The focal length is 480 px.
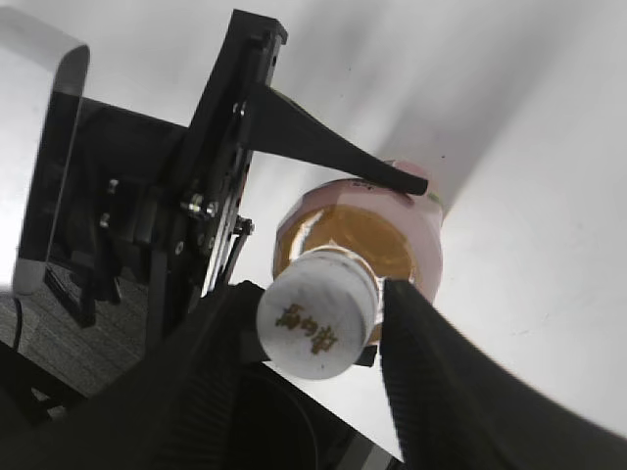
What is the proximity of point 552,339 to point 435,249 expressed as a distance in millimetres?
190

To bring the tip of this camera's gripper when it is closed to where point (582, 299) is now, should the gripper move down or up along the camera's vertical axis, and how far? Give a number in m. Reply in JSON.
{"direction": "down", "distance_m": 0.026}

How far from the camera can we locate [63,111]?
12.9cm

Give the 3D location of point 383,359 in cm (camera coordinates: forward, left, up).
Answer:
(11.5, -1.6, -3.4)

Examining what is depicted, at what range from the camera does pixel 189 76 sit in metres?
0.364

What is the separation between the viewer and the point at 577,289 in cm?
30.5

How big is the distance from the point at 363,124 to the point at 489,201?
97 mm

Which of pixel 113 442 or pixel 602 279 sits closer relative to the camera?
pixel 113 442

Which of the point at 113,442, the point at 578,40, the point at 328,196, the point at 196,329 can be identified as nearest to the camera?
the point at 113,442

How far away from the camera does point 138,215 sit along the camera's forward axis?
16.4cm

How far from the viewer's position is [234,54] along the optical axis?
0.606 feet

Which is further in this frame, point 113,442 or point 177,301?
point 177,301

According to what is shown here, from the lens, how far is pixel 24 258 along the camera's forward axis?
129 millimetres

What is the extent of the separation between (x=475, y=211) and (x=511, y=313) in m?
0.072

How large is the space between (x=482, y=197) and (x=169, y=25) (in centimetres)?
25.9

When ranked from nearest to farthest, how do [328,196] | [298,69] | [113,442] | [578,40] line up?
[113,442]
[328,196]
[578,40]
[298,69]

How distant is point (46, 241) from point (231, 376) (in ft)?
0.244

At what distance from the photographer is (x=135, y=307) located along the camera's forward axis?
1.193 metres

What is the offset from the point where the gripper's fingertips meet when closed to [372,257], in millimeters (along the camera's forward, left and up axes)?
(38, -20, 12)

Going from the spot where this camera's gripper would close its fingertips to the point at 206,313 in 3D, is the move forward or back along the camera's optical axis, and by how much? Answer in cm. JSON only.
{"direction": "back", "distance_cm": 2.2}

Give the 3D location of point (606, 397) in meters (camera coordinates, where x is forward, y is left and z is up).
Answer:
(0.308, -0.185, -0.115)

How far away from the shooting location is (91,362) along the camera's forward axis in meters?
1.271

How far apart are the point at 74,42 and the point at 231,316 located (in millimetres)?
84

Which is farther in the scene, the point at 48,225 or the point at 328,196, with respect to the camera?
the point at 328,196

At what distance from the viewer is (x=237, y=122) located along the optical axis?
0.182m

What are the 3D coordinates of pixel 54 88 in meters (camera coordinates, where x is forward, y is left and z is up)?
(0.119, 0.064, 0.031)

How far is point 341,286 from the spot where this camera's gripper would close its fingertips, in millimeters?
11
